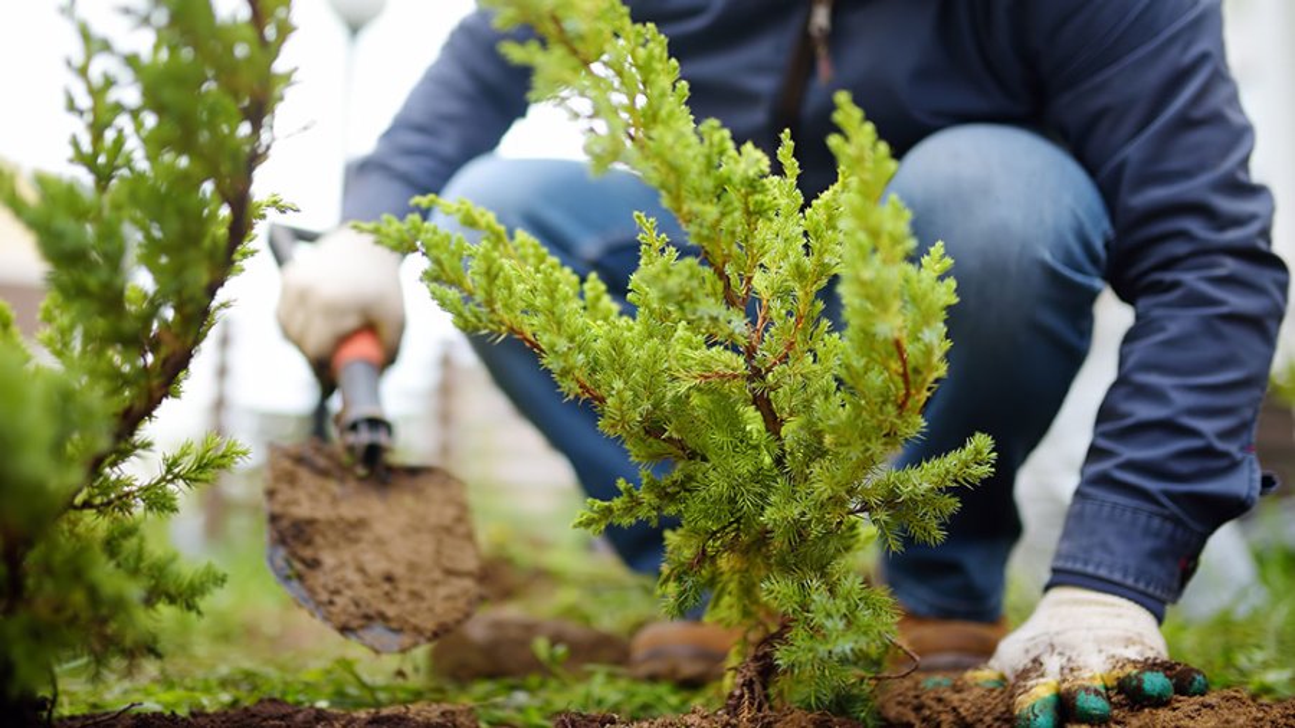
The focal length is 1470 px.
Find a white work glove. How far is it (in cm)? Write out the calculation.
Location: (341, 295)
Edge pixels: (288, 337), (394, 252)
Span in the image = √((394 - 288)² + (337 - 252)²) = 136 px
True span ≈ 11.4 cm
Distance from the camera = focal length · true span / span in the image = 1470 · 11.4 / 136 = 123.2 cm
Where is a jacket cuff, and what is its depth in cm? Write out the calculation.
Location: (1125, 553)
Edge pixels: (1059, 541), (1194, 566)
Span in the image = √((1194 - 1059)² + (566 - 541)²) = 137 px
True span ≈ 10.0 cm
Distance from the camera = focal length · true span / span in the image = 1470 · 10.0 / 137 = 107.3 cm
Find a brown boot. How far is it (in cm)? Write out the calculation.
Location: (948, 642)
Edge pixels: (901, 643), (1006, 635)
Span in the image = √((1006 - 901)² + (643 - 635)²) = 105 px
True span ≈ 9.1 cm
Distance from the camera = focal length · true span / span in the image = 1470 · 9.1 / 105 = 127.4 cm
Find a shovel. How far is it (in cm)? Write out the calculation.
Location: (369, 517)
Edge pixels: (274, 226), (409, 646)
Span in the image = √((409 - 274)² + (646 - 226)²) = 441 px
True span ≈ 37.5 cm
Distance from the camera = focal length · true span / span in the image = 1470 · 37.5 / 441 = 125.0 cm
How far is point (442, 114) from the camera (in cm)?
145.0
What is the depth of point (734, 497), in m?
0.873
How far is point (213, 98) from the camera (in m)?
0.780
